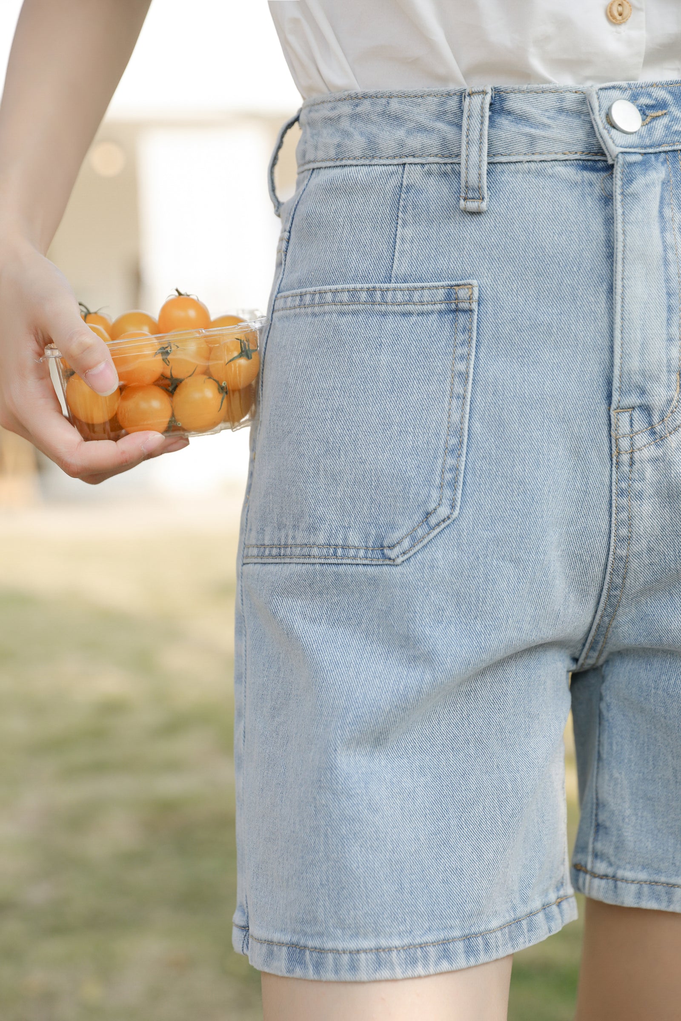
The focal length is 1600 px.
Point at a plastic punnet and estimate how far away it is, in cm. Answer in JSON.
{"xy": [169, 383], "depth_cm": 92.2}
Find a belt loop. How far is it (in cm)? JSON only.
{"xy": [475, 150], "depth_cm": 82.8}
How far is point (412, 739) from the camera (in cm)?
82.7
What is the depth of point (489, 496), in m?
0.820
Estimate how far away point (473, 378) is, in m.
0.822
